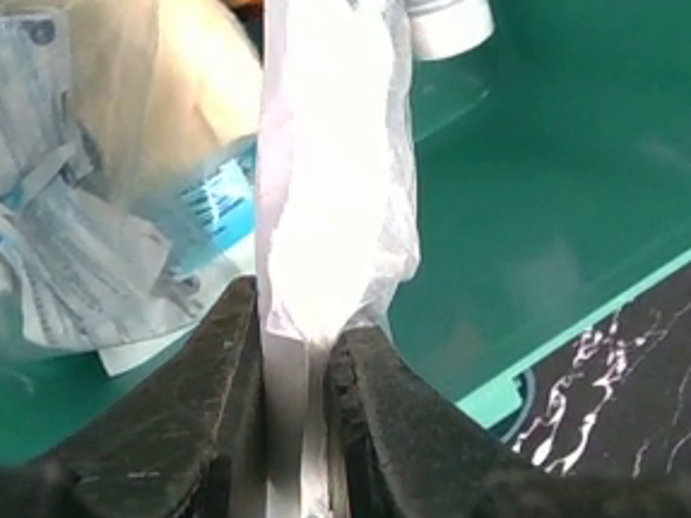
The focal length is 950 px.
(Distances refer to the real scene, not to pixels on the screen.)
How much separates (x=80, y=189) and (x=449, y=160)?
142 millimetres

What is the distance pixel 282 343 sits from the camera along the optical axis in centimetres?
13.1

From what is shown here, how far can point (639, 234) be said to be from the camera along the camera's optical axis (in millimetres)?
251

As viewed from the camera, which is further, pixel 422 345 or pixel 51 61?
pixel 422 345

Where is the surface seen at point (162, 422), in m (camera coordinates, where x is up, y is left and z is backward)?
(-0.015, 0.017, -0.090)

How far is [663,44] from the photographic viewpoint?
0.255m

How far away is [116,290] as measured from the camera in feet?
0.775

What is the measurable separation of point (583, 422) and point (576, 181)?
17.5 cm

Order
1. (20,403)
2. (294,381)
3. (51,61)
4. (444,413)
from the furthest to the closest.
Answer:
(20,403)
(51,61)
(294,381)
(444,413)

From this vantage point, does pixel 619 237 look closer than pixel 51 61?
No

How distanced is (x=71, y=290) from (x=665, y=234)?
15.3 centimetres

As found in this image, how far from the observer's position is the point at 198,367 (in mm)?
106

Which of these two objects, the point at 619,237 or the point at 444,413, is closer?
the point at 444,413

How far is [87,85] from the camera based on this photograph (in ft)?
0.734

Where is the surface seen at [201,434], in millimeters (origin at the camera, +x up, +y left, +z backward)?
(-16, 13, -87)

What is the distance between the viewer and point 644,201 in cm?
26.1

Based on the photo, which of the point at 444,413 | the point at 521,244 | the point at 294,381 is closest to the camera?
the point at 444,413

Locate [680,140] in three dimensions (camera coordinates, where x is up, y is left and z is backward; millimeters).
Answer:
(33, -92, -262)

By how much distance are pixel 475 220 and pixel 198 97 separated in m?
0.097

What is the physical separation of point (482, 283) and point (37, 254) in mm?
118

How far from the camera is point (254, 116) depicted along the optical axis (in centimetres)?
25.5

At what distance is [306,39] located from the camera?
5.35 inches

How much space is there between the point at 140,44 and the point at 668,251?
0.464 ft
